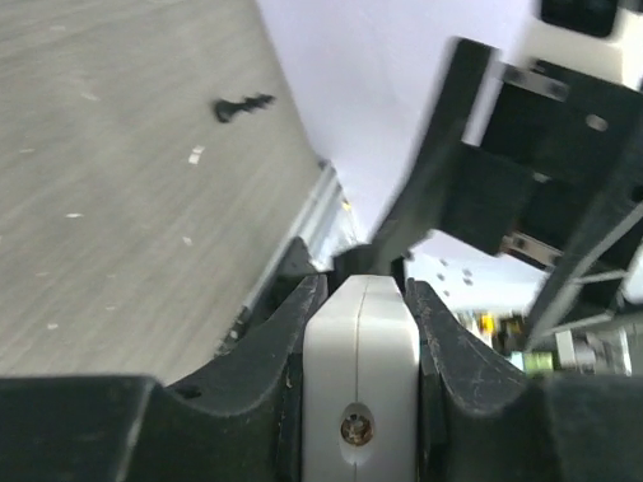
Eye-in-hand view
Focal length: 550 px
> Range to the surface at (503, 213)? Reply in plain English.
Approximately 11 inches.
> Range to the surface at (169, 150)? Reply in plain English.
Approximately 20 inches.
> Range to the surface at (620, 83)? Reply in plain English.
Approximately 10 inches.
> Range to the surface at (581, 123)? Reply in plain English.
Approximately 10 inches.
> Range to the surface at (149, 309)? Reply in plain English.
Approximately 18 inches.
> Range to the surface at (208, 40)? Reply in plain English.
Approximately 23 inches.
